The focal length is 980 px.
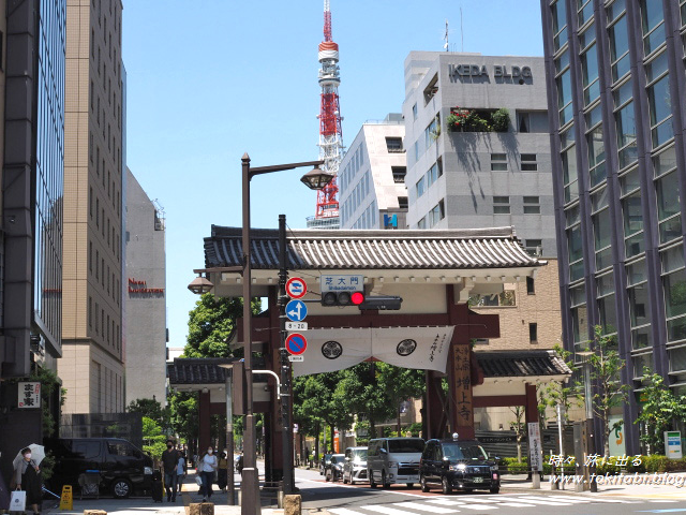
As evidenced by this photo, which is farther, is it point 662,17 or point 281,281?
point 662,17

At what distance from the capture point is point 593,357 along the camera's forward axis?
44.0 m

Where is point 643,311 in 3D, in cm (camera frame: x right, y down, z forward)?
(1406, 253, 4625)

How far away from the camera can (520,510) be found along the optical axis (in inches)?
894

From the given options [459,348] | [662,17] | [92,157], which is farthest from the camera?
[92,157]

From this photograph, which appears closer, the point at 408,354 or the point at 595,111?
the point at 408,354

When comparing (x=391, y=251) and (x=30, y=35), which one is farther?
(x=391, y=251)

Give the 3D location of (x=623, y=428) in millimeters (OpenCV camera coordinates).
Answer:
(13900, 8479, 49030)

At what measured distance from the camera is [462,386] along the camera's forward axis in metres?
33.5

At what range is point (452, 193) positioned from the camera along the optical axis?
7524 centimetres

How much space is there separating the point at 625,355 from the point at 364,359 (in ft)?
58.6

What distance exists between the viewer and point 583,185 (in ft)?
171

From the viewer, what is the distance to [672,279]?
4338 centimetres

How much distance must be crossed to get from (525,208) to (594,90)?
25181 millimetres

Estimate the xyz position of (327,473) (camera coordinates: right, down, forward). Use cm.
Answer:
(-90, 1249, 5693)

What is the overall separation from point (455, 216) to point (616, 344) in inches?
1099

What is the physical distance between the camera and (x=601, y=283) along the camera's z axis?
5074 centimetres

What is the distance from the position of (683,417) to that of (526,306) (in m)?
28.6

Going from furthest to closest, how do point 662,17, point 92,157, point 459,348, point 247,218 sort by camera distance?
point 92,157 → point 662,17 → point 459,348 → point 247,218

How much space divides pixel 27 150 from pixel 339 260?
1106 cm

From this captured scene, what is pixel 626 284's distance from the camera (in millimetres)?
47306

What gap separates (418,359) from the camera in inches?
1341

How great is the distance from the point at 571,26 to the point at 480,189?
23.2 m
